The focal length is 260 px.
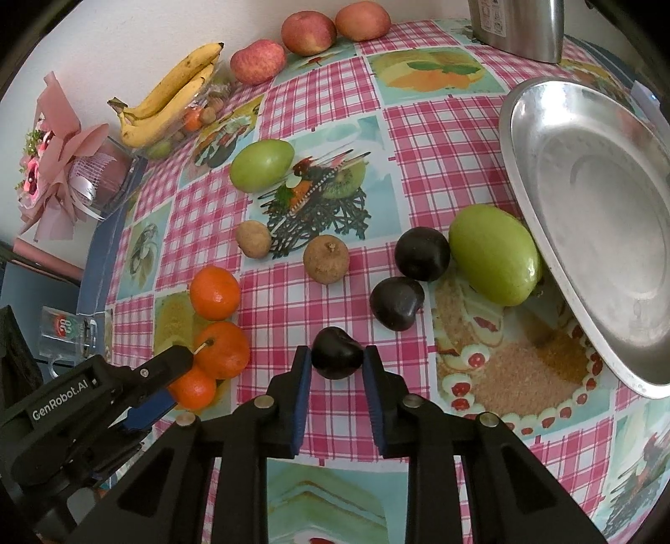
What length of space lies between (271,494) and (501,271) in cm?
18.6

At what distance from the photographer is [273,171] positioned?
17.2cm

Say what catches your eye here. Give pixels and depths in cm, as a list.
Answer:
- dark plum (336,354): 11.9 cm

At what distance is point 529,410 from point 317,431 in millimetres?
118

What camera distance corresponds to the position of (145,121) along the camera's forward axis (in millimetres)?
258

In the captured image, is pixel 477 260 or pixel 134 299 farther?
pixel 134 299

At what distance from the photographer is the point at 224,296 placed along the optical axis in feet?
0.496

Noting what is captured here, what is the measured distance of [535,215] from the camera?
0.283ft

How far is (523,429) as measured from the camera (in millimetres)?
91

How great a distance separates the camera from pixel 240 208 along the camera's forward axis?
200 mm

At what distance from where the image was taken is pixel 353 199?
0.527 feet

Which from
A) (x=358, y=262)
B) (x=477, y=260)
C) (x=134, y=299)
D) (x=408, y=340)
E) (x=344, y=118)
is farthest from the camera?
(x=134, y=299)

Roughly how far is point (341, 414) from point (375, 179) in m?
0.146

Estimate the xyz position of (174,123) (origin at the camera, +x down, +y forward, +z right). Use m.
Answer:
(-0.235, 0.258, -0.227)

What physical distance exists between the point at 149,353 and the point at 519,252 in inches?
11.86

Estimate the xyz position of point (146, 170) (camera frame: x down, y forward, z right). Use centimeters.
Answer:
(-21.8, 34.6, -34.9)

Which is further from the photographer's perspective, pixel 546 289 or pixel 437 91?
pixel 437 91

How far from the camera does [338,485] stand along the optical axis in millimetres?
116
